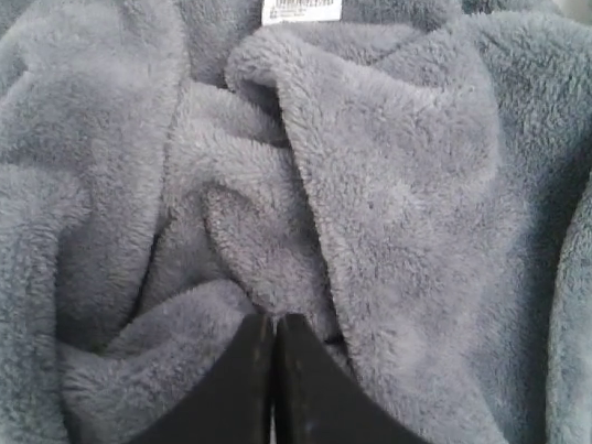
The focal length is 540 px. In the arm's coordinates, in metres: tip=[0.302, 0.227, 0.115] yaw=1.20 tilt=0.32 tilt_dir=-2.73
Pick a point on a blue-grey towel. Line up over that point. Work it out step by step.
Blue-grey towel: pixel (151, 166)
Going straight down, the gripper lands at: (316, 294)
Offset right in the picture ≈ -0.062 m
Offset up in the picture ≈ 0.044 m
Picture right, in the arm's axes = (cos(yaw), sin(yaw)) = (cos(1.20), sin(1.20)) = (0.362, 0.932)
Picture up, in the arm's axes = (-sin(yaw), cos(yaw)) = (-0.932, 0.362)
Move = offset right × picture right + offset up × picture up = -0.062 × (0.362, 0.932) + 0.044 × (-0.932, 0.362) = (-0.063, -0.042) m
Goal = tip + move = (0.302, 0.227) + (-0.063, -0.042) = (0.239, 0.185) m
Distance to move = √((-0.063)² + (-0.042)²) = 0.076 m
Lined up before the move (within 0.02 m)? 0.076 ≥ 0.02, so no
